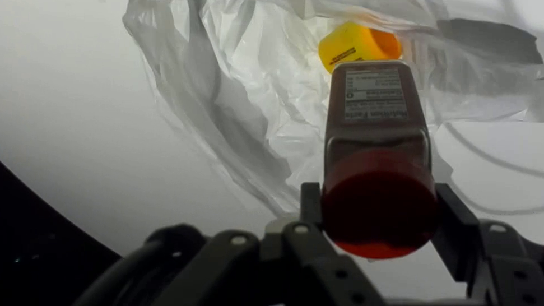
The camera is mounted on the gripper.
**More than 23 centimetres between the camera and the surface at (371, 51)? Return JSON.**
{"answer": true}

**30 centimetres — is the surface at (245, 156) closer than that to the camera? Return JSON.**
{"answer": false}

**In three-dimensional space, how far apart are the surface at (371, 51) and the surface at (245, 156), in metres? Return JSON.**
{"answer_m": 0.173}

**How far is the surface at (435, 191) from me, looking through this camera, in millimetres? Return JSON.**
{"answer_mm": 154}

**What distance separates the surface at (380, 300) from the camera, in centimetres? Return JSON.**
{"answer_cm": 8.6}

